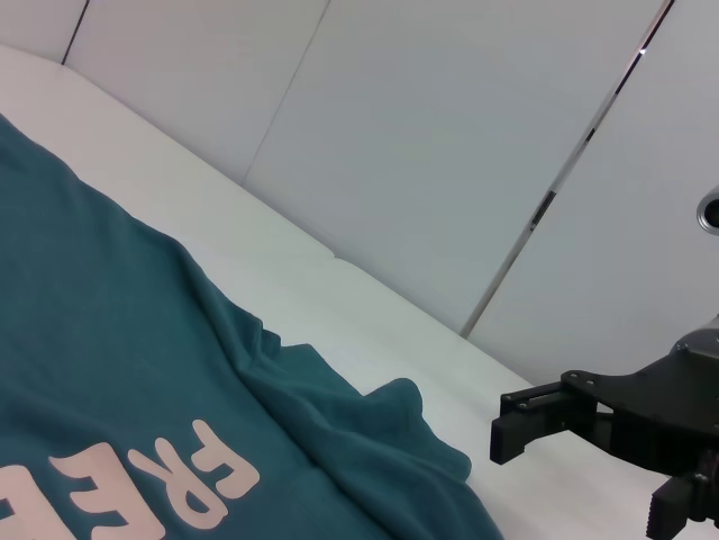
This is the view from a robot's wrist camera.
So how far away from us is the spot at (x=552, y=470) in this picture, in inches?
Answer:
around 22.6 inches
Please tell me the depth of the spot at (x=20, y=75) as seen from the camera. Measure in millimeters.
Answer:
around 890 millimeters
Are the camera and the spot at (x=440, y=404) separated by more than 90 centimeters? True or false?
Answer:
false
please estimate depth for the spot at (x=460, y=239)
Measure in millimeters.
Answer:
around 840 millimeters
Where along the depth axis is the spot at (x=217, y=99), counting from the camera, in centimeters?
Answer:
around 99.0 centimeters
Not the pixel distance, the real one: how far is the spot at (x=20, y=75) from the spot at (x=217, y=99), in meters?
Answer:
around 0.253 meters
